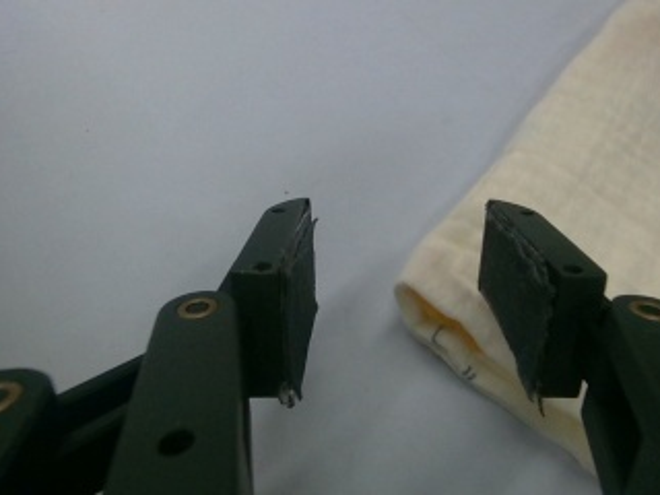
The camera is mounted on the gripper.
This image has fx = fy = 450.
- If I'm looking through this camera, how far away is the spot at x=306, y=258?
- Approximately 97 millimetres.
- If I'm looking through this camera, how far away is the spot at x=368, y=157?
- Approximately 153 millimetres.
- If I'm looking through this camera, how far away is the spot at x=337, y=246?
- Approximately 136 millimetres.
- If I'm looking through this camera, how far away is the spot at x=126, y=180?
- Approximately 157 millimetres.
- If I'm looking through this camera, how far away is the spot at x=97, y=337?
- Approximately 129 millimetres.
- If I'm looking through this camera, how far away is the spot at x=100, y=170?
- Approximately 161 millimetres.
